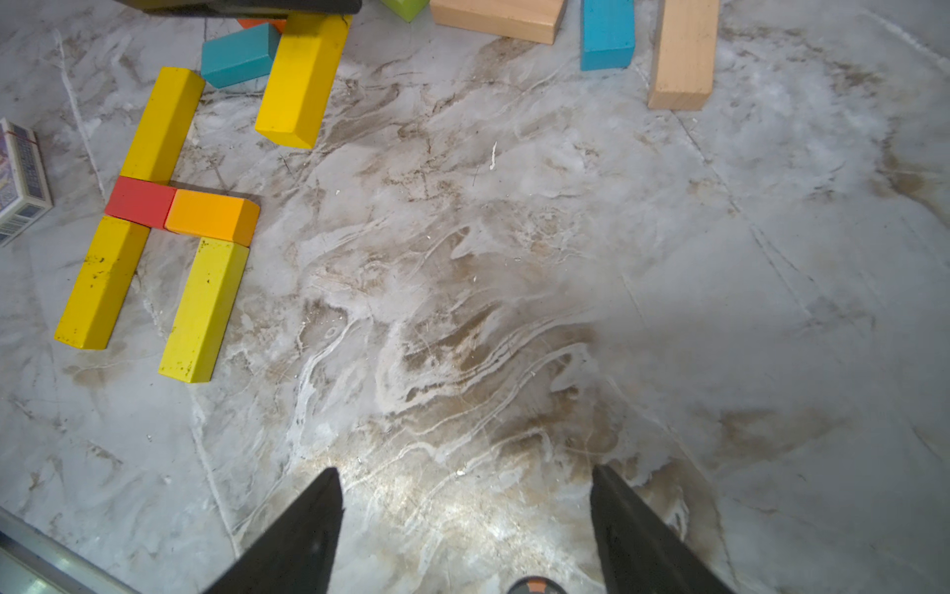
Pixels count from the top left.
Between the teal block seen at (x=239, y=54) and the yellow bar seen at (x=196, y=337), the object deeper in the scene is the teal block.
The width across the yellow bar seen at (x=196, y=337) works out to 3.3 centimetres.
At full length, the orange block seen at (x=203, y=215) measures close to 6.3 centimetres.
